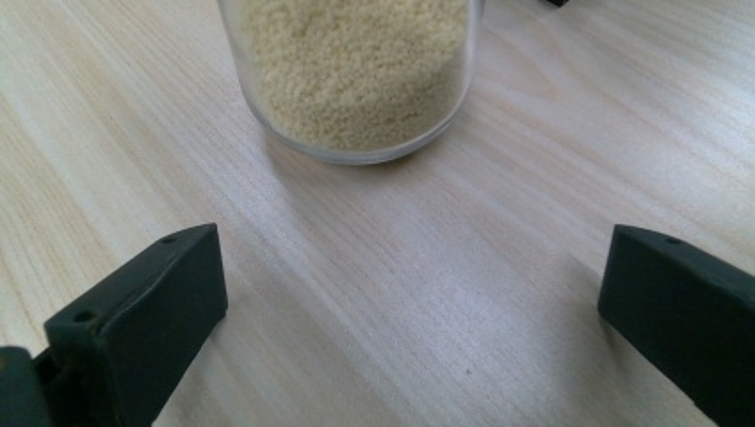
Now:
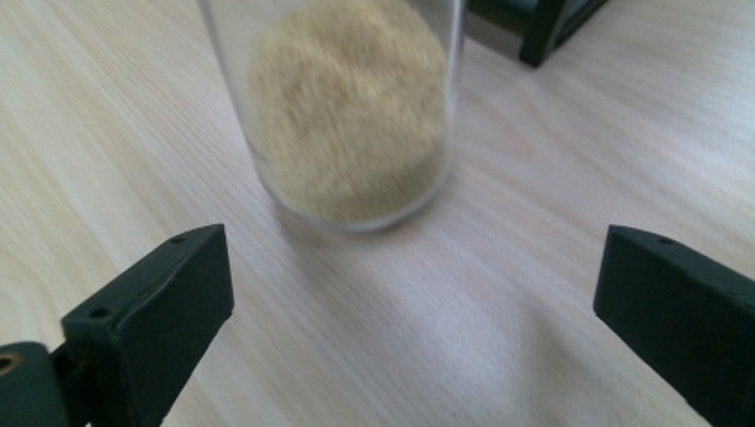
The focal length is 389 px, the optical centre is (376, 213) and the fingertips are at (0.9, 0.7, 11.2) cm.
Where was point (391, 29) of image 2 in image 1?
out of view
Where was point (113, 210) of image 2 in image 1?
[75, 140]
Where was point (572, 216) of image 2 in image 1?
[600, 159]
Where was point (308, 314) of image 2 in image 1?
[300, 257]
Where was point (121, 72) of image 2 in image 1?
out of view
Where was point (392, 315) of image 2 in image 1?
[397, 260]
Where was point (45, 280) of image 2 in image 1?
out of view
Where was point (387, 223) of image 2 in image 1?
[392, 157]
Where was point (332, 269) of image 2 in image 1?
[328, 208]
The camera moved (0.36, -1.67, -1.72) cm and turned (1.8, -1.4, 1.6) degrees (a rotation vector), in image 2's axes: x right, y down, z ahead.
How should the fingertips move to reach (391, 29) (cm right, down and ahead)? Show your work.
In image 1: out of view, so can't triangulate
Estimated depth ~ 10.6 cm
Right of the camera = (x - centre x) * depth / focal length = (391 - 376) * 10.6 / 389 = 0.4 cm
Down from the camera = (y - centre y) * depth / focal length = (29 - 213) * 10.6 / 389 = -5.0 cm
Offset = (right, down, depth) - fingertips = (0.4, -5.0, 10.6) - (0.9, 0.7, 11.2) = (-0.5, -5.7, -0.6) cm
Between the fingers? no
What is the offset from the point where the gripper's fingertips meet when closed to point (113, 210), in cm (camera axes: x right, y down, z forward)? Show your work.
In image 1: (75, 140)
Lens distortion: small
Corrected for the turn = (75, 140) rotated by (-1.8, 1.4, -1.6) degrees = (90, 162)
Parallax in y = 162 - 210 = -48 px
Pixels from centre = 162 - 213 = -51 px
Depth = (focal length * move down - pixels from centre * move ahead) / parallax = (389 * (-1.67) - (-51) * (-1.72)) / (-48) = (-649.63 - 87.72) / (-48) = -737.35 / (-48) = 15.4 cm
Right of the camera ~ -10.6 cm
Down from the camera ~ -0.1 cm
Offset = (right, down, depth) - fingertips = (-10.6, -0.1, 15.4) - (0.9, 0.7, 11.2) = (-11.5, -0.8, 4.2) cm
Between the fingers? no
